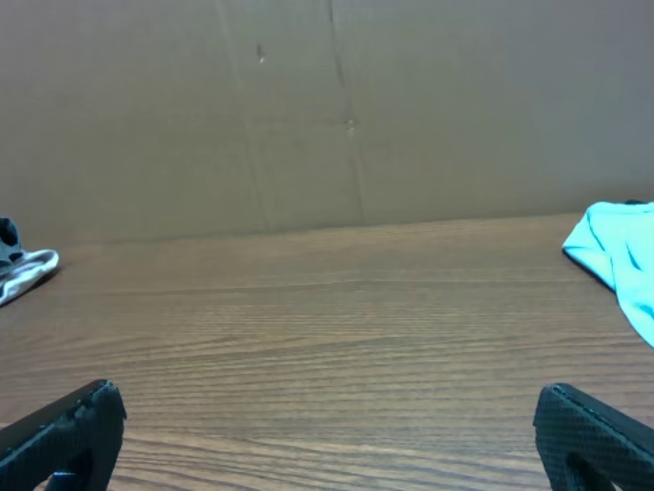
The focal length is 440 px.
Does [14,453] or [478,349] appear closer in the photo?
[14,453]

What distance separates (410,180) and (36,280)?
0.56 meters

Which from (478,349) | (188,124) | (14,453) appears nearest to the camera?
(14,453)

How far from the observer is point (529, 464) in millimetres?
275

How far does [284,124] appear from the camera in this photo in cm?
62.6

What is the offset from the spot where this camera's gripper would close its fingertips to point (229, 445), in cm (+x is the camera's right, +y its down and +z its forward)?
(-7.2, 11.3, 23.2)

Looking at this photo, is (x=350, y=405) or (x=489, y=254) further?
(x=489, y=254)

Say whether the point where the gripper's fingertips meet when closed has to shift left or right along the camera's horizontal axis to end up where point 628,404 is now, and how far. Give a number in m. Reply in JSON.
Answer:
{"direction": "right", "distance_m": 0.209}

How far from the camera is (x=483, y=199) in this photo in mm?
630

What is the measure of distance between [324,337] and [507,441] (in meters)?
0.19

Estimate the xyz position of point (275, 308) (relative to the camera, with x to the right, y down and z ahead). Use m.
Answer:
(-0.056, 0.070, 0.488)

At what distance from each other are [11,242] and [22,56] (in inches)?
10.66

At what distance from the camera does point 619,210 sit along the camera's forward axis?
55.4cm

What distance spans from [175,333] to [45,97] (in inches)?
17.71

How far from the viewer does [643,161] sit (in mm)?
572

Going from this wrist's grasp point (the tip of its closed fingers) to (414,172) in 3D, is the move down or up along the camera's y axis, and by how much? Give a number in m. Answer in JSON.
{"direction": "up", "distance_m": 0.138}

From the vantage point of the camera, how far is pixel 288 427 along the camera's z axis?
13.16 inches

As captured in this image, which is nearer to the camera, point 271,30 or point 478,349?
point 478,349

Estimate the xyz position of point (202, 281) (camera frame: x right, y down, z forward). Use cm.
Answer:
(-16.1, 4.7, 57.3)

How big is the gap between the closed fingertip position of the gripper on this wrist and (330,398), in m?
0.27

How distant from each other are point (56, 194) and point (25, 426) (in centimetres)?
78.7

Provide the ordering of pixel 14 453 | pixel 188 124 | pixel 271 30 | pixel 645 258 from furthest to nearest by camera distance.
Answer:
pixel 188 124, pixel 271 30, pixel 645 258, pixel 14 453

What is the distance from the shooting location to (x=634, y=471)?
0.216 ft

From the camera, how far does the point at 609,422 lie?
0.237 ft

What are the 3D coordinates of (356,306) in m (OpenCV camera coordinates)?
(0.031, 0.064, 0.469)

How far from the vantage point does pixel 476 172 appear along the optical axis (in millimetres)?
615

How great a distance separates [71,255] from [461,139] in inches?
25.39
